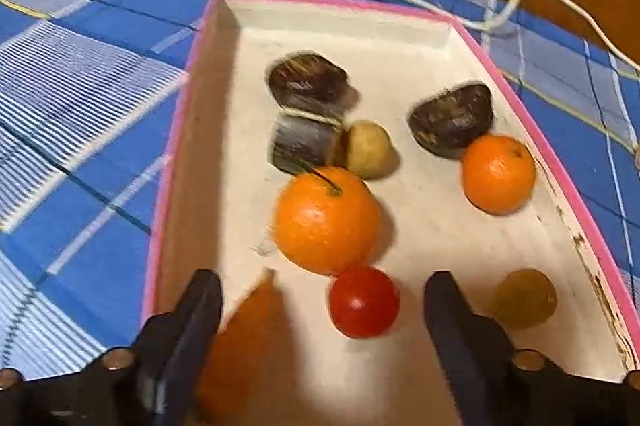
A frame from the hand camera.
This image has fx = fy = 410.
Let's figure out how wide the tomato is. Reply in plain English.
From the image, the width of the tomato is estimated at 2.4 cm.
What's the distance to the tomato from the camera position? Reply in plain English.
In this image, the depth of the tomato is roughly 12.6 cm.
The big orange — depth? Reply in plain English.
Along the camera's viewing axis, the big orange is 14.4 cm out.
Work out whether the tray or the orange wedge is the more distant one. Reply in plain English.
Of the tray and the orange wedge, the more distant from the viewpoint is the tray.
